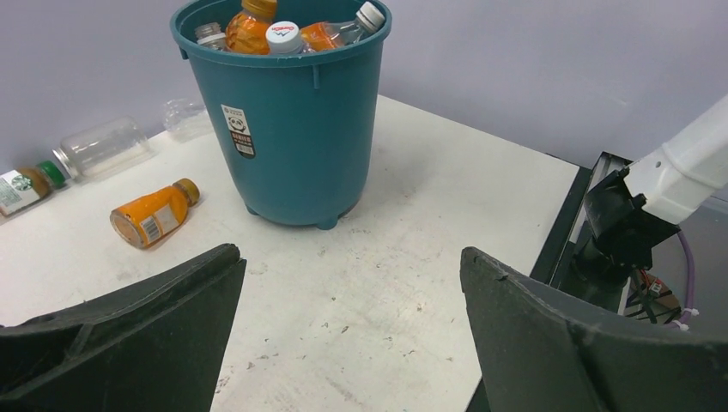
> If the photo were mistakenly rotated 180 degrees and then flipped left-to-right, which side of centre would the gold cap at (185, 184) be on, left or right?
left
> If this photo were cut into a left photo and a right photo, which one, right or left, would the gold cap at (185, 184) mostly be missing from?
right
